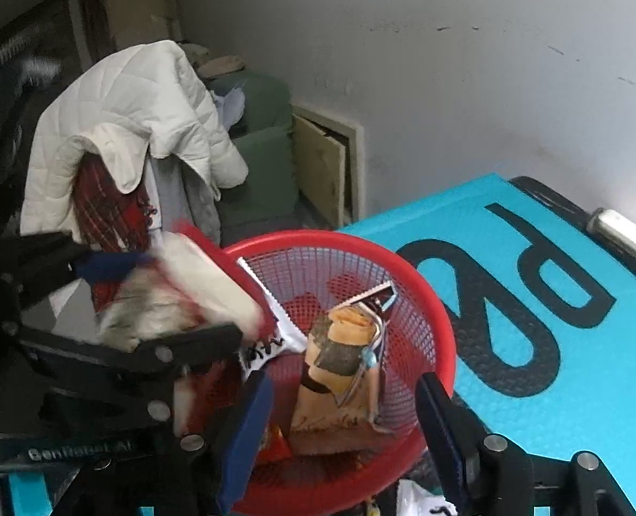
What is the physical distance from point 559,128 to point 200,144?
56.6 centimetres

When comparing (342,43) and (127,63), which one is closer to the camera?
(127,63)

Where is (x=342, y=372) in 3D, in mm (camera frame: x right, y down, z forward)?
(13, 64, 175)

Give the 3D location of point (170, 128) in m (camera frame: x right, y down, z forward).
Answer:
(-0.243, -0.216, 0.475)

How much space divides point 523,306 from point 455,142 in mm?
394

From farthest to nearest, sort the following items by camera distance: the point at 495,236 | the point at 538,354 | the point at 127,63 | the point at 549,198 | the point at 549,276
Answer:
the point at 127,63 → the point at 549,198 → the point at 495,236 → the point at 549,276 → the point at 538,354

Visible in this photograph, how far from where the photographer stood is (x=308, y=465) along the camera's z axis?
160 millimetres

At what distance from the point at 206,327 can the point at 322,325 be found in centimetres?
9.6

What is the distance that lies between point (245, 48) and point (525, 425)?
1523 mm

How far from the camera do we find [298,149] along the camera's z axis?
1.047 m

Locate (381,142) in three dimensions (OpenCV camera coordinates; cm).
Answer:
(14.1, -27.0, 71.8)

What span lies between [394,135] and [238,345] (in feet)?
2.099

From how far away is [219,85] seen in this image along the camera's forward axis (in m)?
1.103

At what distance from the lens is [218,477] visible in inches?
2.51

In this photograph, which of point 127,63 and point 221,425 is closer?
point 221,425

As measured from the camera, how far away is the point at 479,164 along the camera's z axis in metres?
0.496

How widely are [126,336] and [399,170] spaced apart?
26.65 inches

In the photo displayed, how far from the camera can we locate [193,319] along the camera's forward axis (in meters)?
0.142

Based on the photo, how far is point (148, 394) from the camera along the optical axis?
3.45 inches

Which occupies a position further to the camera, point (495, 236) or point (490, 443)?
point (495, 236)

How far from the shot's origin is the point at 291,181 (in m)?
1.070

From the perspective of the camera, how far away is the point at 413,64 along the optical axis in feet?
1.714

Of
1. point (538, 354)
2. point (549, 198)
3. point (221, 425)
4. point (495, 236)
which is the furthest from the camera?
point (549, 198)
